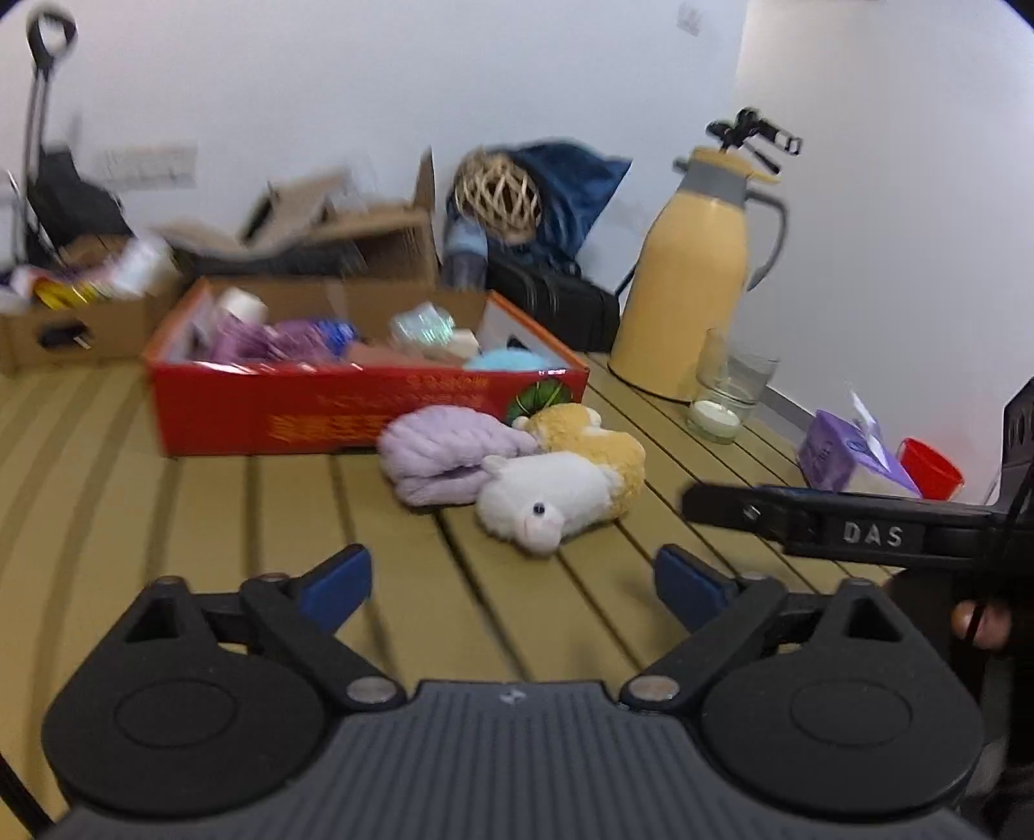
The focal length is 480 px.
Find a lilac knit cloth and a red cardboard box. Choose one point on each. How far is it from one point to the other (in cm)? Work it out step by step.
Lilac knit cloth: pixel (432, 450), depth ≈ 28.8 cm
Red cardboard box: pixel (213, 409), depth ≈ 27.2 cm
Offset in the image plane ≈ 15.0 cm
Depth offset = 28.8 - 27.2 = 1.6 cm
Straight-line distance = √(offset in the image plane² + depth offset²) = √(15.0² + 1.6²) = 15.1 cm
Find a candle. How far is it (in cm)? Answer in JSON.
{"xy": [719, 421], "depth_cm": 48.3}
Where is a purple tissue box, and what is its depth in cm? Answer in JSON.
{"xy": [834, 456], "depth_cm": 40.2}
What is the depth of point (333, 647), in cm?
7.0
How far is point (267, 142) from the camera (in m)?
0.770
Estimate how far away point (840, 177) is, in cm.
129.5
